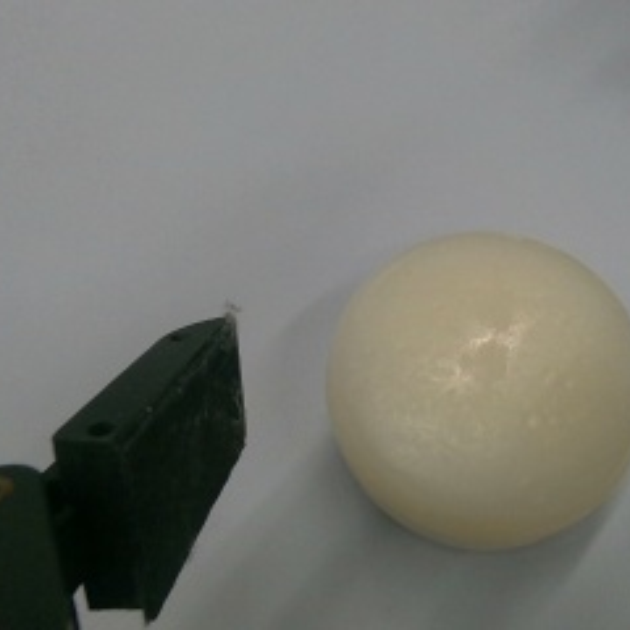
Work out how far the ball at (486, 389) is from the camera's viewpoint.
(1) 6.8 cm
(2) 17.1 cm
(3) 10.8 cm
3
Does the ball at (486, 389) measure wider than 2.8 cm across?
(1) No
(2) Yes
2
